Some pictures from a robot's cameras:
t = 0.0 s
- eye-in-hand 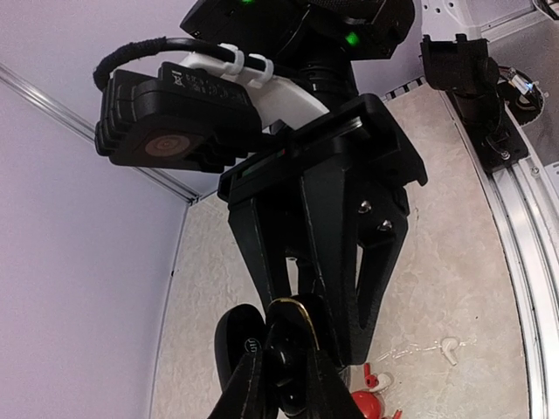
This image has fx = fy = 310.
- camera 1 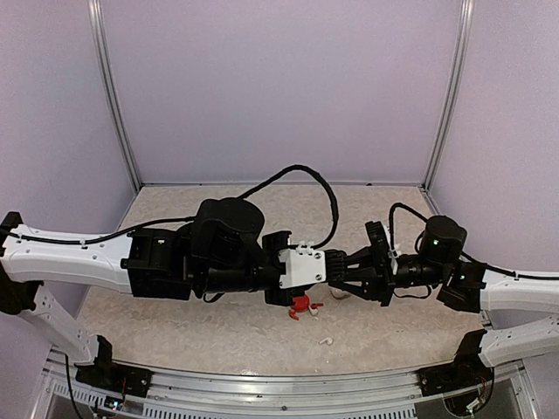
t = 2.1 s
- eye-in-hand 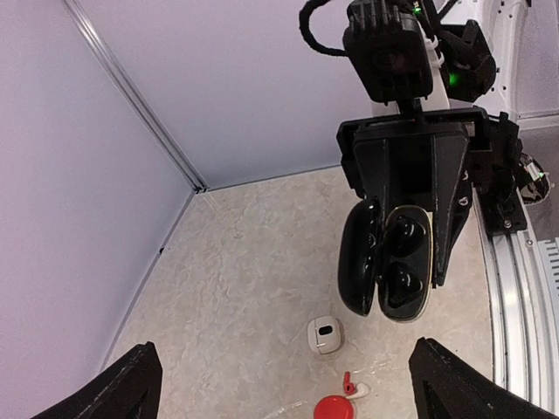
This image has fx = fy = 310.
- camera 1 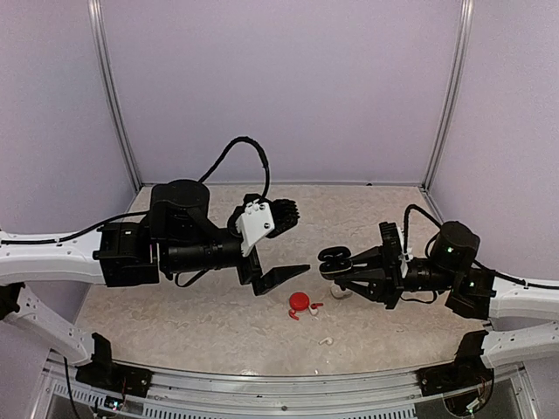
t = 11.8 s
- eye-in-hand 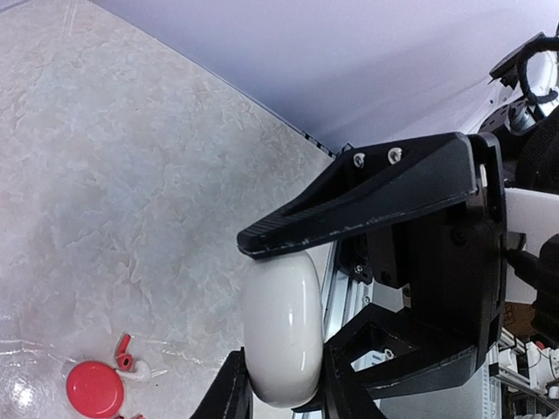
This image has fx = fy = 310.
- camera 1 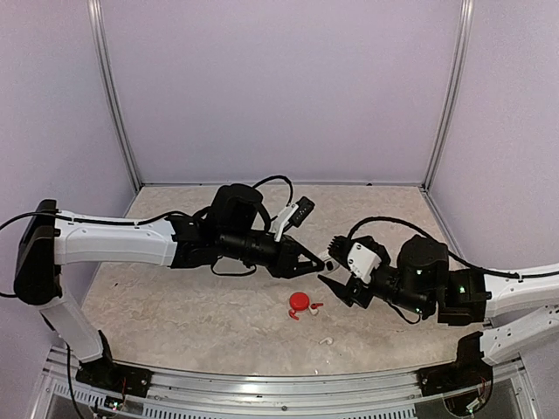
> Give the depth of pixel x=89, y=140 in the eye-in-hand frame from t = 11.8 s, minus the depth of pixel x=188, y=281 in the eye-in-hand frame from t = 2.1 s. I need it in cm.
-31.3 centimetres
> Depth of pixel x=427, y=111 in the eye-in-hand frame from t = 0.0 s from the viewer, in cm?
around 45.5 centimetres
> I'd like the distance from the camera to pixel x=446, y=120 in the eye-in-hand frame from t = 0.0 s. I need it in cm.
around 42.1 centimetres
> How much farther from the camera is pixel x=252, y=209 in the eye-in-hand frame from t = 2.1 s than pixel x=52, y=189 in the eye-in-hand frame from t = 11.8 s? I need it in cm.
44.6 centimetres
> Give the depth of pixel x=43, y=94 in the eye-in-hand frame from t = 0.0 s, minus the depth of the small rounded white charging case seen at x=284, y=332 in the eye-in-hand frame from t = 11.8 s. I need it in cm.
51.9 centimetres
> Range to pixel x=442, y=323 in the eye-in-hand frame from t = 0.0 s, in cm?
around 30.1 centimetres
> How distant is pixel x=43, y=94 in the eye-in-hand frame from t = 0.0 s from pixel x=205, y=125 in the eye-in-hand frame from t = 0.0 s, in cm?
around 82.6 centimetres
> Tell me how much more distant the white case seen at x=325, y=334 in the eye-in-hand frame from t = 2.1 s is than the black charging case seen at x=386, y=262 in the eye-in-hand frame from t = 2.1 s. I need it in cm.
around 26.1 centimetres
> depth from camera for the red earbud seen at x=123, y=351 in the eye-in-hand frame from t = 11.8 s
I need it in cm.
around 22.5 centimetres
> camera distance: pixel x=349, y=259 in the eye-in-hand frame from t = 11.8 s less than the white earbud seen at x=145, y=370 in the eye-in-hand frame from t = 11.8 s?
no
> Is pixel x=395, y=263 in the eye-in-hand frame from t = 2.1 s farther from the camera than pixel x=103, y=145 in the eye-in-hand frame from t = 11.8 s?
no
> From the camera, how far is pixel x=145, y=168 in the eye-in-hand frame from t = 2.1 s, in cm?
around 77.6 centimetres
